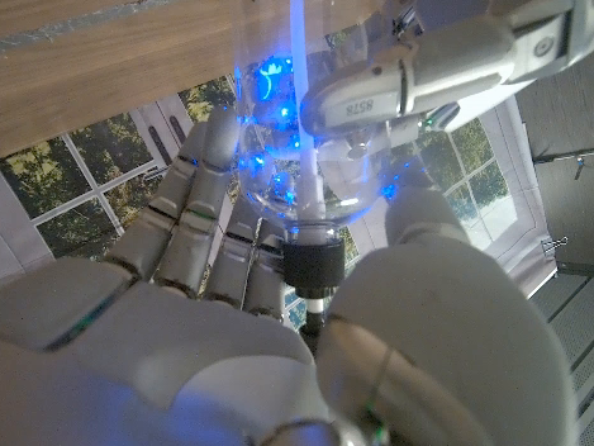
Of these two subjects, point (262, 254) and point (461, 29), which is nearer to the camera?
point (461, 29)

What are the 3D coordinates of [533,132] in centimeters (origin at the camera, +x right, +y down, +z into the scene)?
(130.8, -46.4, 177.1)

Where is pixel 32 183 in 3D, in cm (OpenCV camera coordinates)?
(-46.3, -6.5, 44.7)

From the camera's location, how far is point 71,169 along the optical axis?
1.548ft

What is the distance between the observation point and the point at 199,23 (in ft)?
1.25

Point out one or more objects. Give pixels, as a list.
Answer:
- black nozzle collar [313,264]

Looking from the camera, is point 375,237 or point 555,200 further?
point 555,200

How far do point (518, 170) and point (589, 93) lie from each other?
1039mm

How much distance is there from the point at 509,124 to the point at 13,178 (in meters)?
1.24

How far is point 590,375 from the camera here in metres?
1.36

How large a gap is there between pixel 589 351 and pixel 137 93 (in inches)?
80.76

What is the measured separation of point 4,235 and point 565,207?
250.6 cm

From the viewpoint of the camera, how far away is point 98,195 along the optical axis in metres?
0.49

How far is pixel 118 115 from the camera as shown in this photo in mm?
504

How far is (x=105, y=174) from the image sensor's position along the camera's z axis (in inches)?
19.53

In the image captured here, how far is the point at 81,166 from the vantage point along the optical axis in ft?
1.57

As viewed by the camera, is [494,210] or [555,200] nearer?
[494,210]

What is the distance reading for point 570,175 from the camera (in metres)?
1.77
